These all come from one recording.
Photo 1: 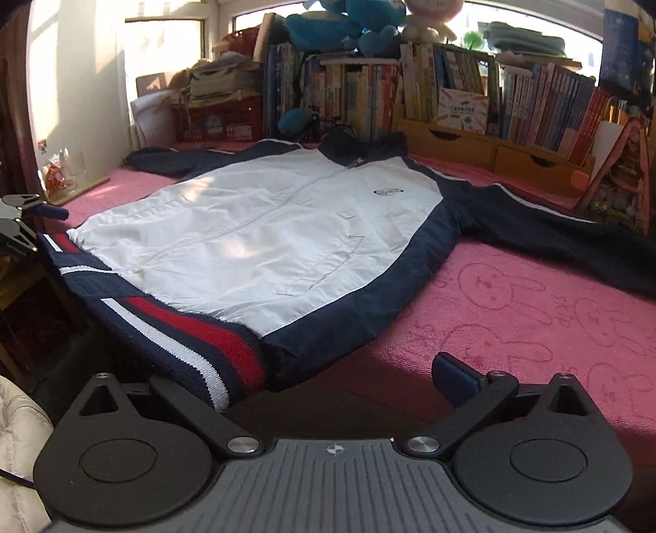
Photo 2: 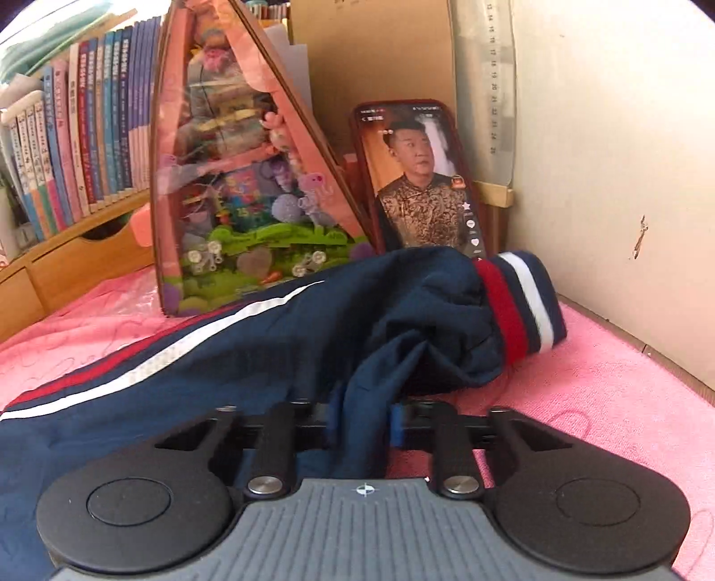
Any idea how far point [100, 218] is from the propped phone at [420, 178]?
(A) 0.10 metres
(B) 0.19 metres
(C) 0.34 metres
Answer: C
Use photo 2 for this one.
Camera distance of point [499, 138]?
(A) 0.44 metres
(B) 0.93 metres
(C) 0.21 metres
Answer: C
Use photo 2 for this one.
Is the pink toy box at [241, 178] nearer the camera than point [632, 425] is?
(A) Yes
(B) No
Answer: B
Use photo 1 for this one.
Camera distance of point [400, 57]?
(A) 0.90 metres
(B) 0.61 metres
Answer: B
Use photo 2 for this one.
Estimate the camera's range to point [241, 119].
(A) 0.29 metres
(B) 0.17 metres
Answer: B
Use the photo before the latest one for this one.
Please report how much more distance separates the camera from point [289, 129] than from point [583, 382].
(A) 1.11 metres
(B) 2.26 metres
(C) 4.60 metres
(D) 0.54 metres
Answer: D
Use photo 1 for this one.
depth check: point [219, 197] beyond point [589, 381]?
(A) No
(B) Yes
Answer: B
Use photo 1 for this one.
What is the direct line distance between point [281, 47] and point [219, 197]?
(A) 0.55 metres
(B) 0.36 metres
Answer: A
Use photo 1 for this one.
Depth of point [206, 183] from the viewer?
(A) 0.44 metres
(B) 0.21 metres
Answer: A
